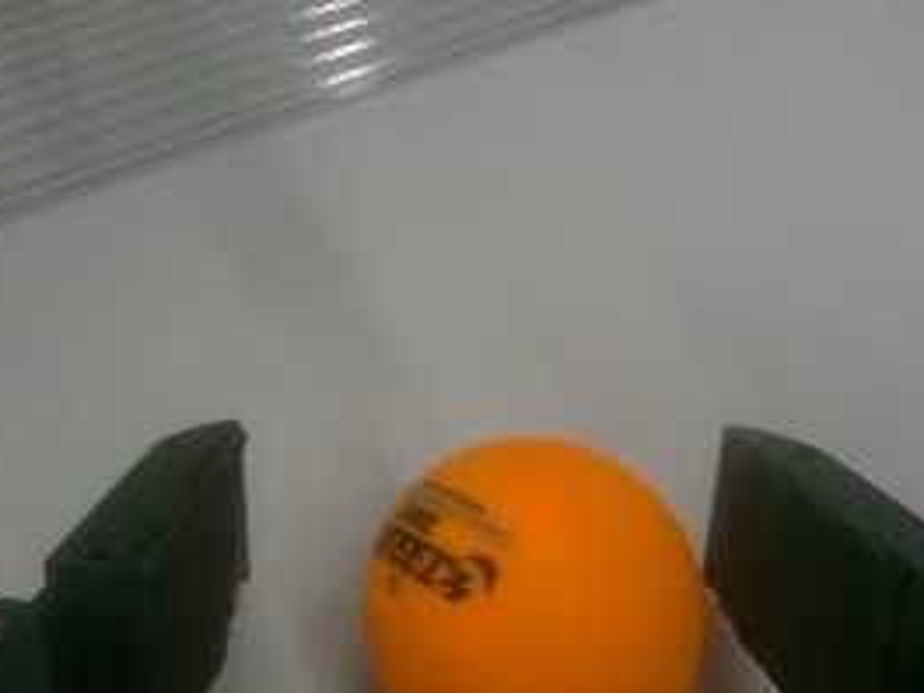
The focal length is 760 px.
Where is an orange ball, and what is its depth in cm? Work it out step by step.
Pixel: (530, 582)
Opposite edges: (365, 610), (701, 610)
Size in the image = 701 - 365 = 336 px
Real size: about 3.7 cm
Depth = focal length * real size / size in the image = 760 * 3.7 / 336 = 8.4 cm
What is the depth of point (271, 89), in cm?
18.7
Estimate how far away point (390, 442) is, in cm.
13.3
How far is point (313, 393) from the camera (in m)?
0.139
